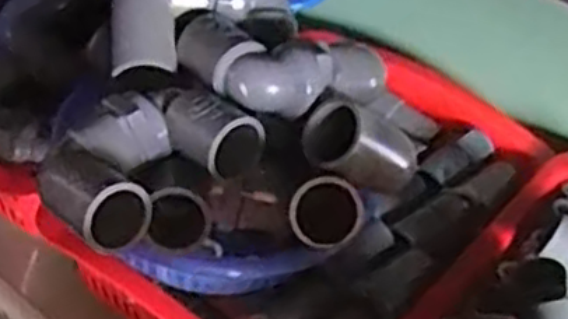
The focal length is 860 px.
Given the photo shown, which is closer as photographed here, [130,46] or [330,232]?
[330,232]

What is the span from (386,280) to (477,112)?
0.543 feet

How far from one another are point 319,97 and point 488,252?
0.500 ft

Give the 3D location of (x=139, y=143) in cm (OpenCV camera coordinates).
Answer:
(-6.7, -0.8, 39.9)

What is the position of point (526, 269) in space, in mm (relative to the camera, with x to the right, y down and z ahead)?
(126, 58, 462)

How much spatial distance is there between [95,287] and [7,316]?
5.8 cm

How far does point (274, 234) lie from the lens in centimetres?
43.6

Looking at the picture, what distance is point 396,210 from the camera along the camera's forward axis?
51.9 cm

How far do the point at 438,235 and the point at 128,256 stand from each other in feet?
0.620

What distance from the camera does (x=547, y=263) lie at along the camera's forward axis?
0.457 m

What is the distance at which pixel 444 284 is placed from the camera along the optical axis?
47.2 centimetres

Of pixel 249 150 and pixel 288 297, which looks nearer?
pixel 249 150

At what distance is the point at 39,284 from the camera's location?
52.6 centimetres

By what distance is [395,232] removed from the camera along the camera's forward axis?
503mm

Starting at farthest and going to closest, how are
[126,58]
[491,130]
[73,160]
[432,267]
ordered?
[491,130], [432,267], [126,58], [73,160]

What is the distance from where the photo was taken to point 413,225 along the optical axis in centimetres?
51.2

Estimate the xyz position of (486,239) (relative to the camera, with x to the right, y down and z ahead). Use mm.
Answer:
(114, 46, 500)

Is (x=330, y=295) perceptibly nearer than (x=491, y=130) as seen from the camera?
Yes

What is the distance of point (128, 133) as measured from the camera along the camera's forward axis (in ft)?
1.295

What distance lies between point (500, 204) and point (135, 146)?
241mm

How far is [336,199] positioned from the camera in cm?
39.0

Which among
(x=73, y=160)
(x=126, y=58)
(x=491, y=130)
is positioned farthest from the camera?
(x=491, y=130)

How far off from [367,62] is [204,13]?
0.085 m
